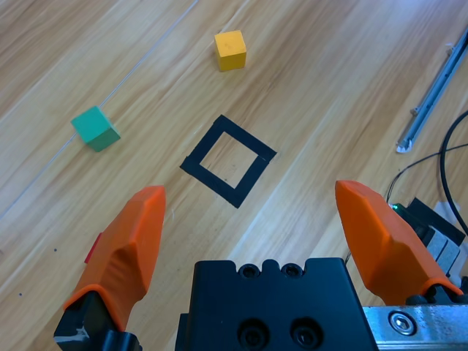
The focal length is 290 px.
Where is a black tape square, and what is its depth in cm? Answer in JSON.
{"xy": [235, 195], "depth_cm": 40.9}
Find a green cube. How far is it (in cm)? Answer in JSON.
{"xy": [95, 128], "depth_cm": 38.0}
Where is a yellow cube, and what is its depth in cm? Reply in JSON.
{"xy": [231, 51], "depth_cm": 41.5}
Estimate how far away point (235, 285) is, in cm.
7.4
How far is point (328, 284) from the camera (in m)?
0.074
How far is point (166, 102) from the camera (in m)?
0.436
